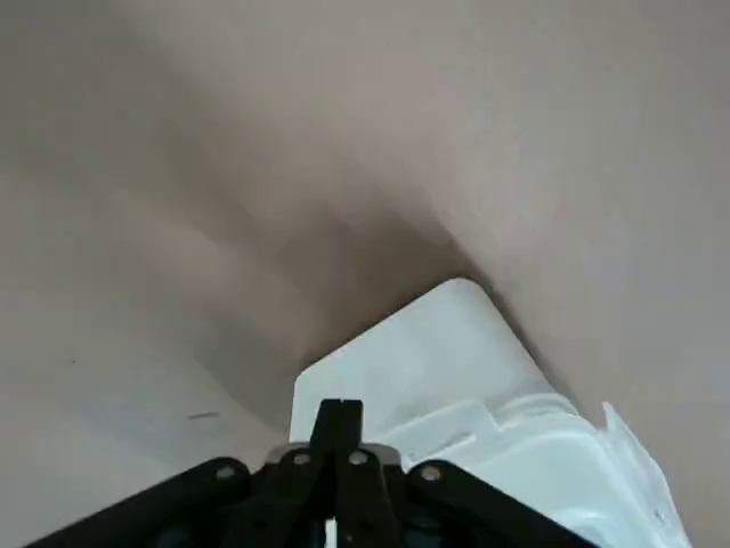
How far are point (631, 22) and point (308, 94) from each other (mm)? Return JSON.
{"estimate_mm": 149}
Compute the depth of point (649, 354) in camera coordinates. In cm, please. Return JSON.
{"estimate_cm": 31.4}
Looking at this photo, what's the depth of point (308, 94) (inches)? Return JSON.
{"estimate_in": 7.8}
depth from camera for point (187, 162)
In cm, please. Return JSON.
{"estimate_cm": 20.8}
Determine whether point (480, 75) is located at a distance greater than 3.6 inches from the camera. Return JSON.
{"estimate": true}
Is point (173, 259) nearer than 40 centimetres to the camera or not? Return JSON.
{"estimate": true}
